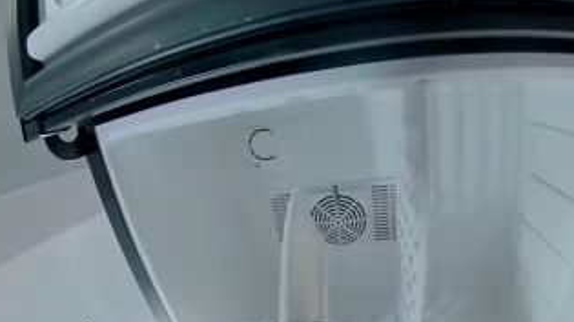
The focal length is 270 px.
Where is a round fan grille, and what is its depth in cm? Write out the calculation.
Location: (341, 219)
Endpoints: (326, 195), (354, 240)
Apparent size = sqrt((354 - 326)**2 + (240 - 195)**2) = 53 px
True size ~ 7.9 cm
Distance = focal length * true size / apparent size = 270 * 7.9 / 53 = 40.2 cm
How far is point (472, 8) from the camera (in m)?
0.08
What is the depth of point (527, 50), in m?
0.11
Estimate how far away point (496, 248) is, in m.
0.36
